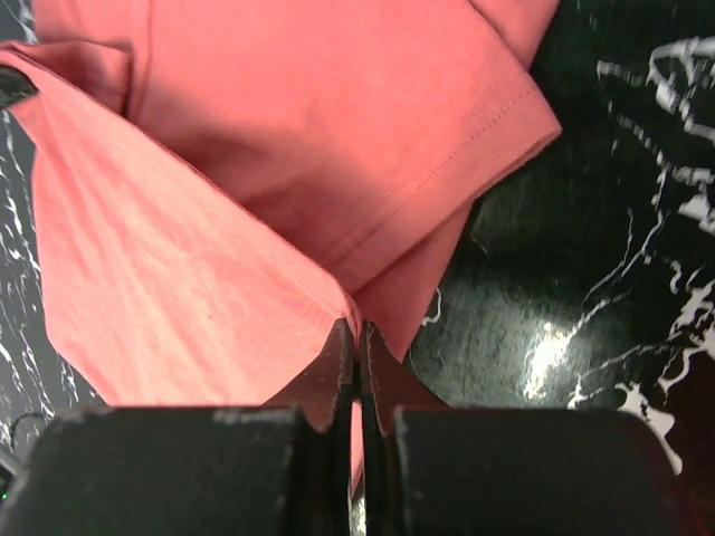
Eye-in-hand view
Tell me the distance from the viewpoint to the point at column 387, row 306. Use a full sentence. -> The range from the camera to the point at column 387, row 306 is 17.2 cm.
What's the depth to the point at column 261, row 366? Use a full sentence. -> Along the camera's viewing axis, the point at column 261, row 366 is 20.6 cm out.
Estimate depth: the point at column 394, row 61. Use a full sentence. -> The distance between the camera and the point at column 394, row 61 comes out to 14.8 cm.
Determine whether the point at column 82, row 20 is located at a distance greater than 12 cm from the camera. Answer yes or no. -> yes
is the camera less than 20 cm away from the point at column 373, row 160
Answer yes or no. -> yes
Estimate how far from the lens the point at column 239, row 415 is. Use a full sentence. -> The depth of the point at column 239, row 415 is 3.4 cm.
